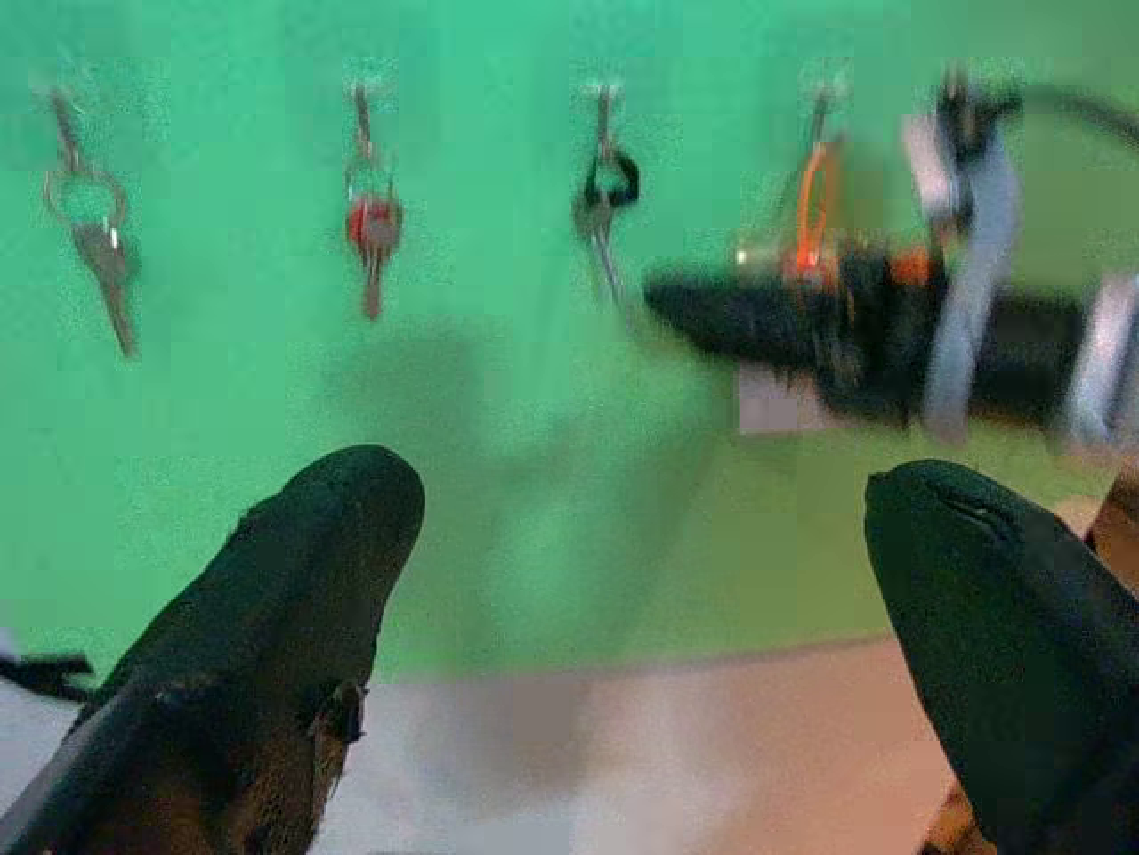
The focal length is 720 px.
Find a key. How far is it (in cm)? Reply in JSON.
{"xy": [374, 218], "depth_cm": 26.6}
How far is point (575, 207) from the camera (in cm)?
28.6
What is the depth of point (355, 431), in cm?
32.0
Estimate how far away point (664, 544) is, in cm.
38.8
